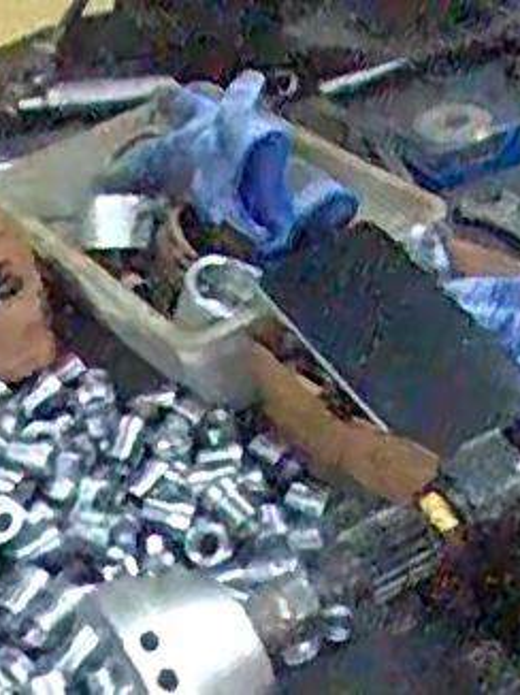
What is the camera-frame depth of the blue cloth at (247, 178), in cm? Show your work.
Opposite edges: (158, 110), (359, 205)
True size across the line of sight ≈ 12.8 cm
Apparent size = √((359 - 158)² + (205 - 110)²) = 222 px
Focal length ≈ 1190 px
Distance = focal length × true size / apparent size = 1190 × 12.8 / 222 = 68.6 cm
